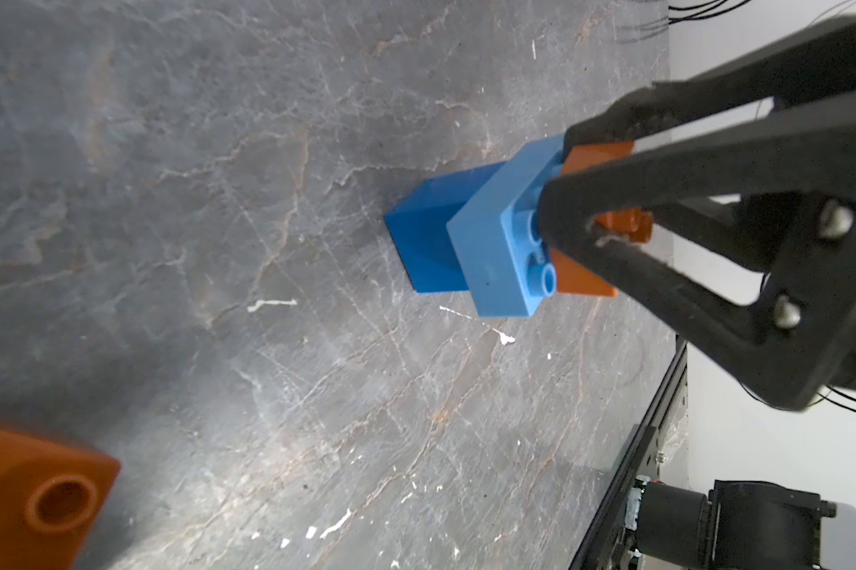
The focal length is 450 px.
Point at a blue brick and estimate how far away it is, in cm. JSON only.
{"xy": [503, 257], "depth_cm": 12.7}
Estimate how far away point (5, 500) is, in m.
0.073
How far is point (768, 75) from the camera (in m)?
0.120
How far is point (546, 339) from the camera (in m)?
0.280
